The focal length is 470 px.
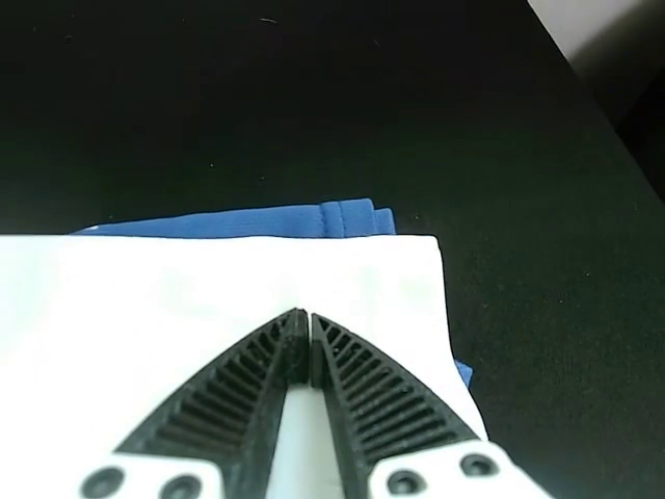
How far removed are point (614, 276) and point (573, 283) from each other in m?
0.028

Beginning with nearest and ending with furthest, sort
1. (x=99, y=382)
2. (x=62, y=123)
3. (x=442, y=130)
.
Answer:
(x=99, y=382) → (x=62, y=123) → (x=442, y=130)

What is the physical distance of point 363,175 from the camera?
0.742 feet

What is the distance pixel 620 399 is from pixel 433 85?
183 millimetres

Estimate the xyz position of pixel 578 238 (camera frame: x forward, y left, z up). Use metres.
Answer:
(0.248, -0.131, 0.003)

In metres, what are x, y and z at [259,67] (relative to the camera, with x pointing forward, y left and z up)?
(0.234, 0.034, 0.088)

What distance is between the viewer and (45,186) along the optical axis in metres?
0.182

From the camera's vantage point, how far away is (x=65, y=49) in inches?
8.20

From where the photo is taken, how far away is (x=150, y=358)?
13.9cm

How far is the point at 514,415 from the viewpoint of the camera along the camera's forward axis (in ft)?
0.653

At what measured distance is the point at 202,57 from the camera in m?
0.227

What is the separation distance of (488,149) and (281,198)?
0.399ft

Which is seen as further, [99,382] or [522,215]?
[522,215]

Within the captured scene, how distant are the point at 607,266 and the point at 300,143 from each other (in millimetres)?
170

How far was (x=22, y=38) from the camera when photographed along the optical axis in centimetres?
20.3

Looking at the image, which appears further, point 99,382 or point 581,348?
point 581,348

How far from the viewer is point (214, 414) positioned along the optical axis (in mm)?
90

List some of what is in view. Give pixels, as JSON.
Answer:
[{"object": "white shirt", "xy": [156, 301]}, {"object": "blue shirt", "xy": [312, 218]}]
